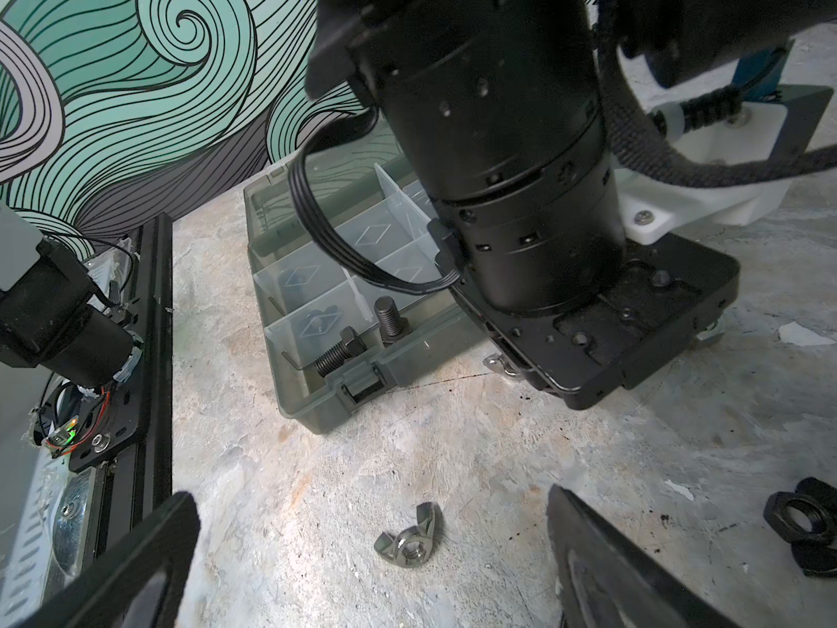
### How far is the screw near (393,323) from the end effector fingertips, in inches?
6.7 in away.

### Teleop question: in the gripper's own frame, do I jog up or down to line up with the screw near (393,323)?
Shift down.

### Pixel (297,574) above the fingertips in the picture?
No.

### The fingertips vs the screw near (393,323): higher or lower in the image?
The fingertips are lower in the image.

